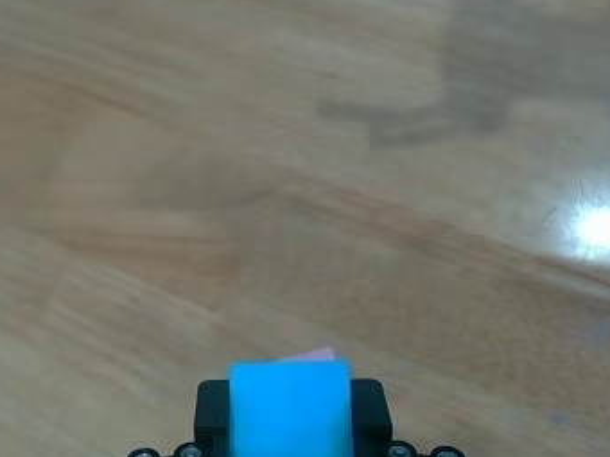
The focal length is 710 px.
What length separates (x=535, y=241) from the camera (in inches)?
11.87

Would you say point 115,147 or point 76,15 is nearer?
point 115,147

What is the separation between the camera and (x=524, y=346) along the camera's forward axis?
0.28 m

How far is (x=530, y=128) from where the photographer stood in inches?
12.85

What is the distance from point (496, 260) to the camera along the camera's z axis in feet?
0.98

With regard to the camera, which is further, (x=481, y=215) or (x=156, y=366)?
(x=481, y=215)

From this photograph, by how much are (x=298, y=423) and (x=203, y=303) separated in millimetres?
140

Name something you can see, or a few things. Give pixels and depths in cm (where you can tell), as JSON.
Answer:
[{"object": "held blue block", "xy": [291, 429], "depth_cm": 16.2}, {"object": "pink block", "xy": [309, 355]}]

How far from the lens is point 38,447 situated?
0.27 metres

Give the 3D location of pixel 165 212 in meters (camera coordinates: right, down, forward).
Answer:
(-0.064, -0.007, 0.317)

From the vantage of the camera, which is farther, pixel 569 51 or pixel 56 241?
pixel 569 51

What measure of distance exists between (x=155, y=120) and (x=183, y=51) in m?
0.04

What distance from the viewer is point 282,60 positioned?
0.35 m

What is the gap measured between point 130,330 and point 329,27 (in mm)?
182

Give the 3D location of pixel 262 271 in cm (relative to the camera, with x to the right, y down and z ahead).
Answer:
(-1.8, 1.8, 30.2)

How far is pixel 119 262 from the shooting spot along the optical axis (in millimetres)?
307

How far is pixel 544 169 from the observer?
1.038 feet
